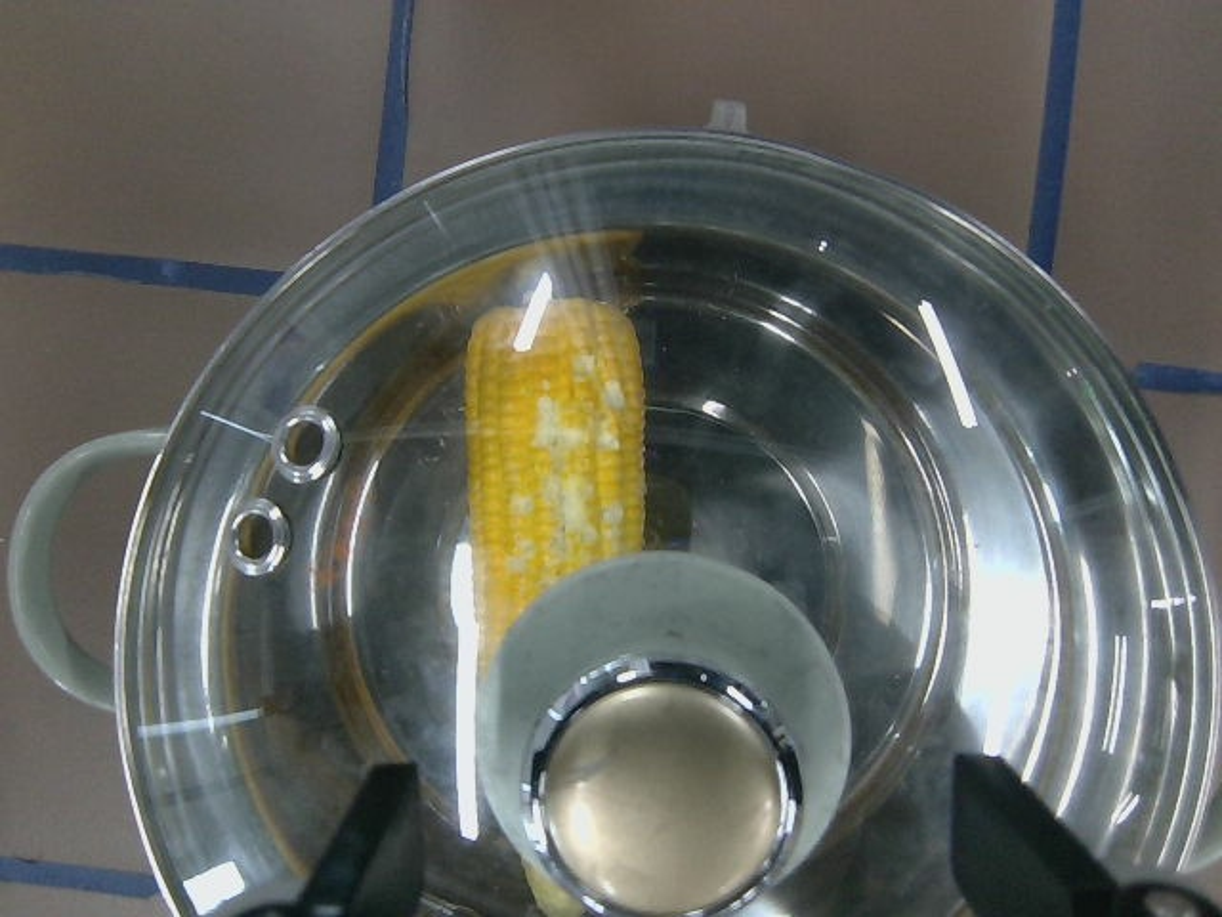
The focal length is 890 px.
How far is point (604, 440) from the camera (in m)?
0.23
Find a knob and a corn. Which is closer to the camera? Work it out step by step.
Knob: at (665, 763), depth ≈ 14.4 cm
Corn: at (552, 461), depth ≈ 22.9 cm
Depths: 14.4 < 22.9
Closer: knob
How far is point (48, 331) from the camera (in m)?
0.33
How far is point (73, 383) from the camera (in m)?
0.33
